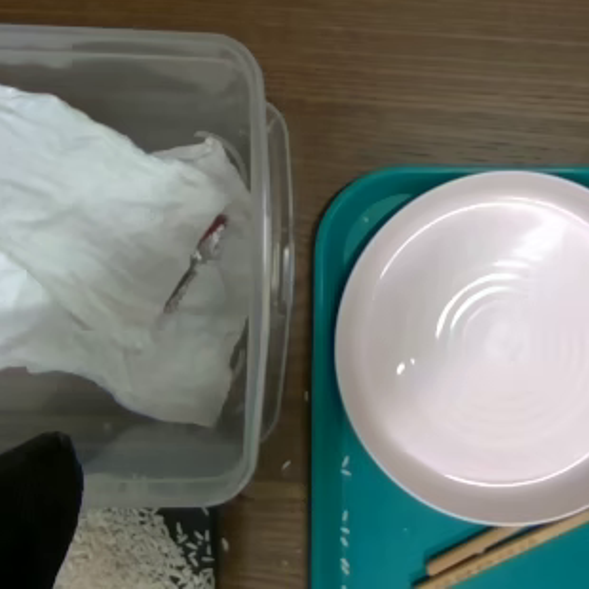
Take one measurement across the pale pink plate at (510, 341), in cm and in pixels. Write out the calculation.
Actual size ≈ 18.6 cm
Opposite edges: (454, 181), (565, 515)
Size in the image = √((565 − 454)² + (515 − 181)²) = 352 px
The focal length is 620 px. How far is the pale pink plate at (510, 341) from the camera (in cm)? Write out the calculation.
Depth = focal length × actual size ÷ size in the image = 620 × 18.6 ÷ 352 = 32.8 cm
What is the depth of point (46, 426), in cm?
33.1
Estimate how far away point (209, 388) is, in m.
0.32
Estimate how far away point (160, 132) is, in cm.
33.3
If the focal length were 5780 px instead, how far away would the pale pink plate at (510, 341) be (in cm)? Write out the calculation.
Depth = focal length × actual size ÷ size in the image = 5780 × 18.6 ÷ 352 = 305.4 cm
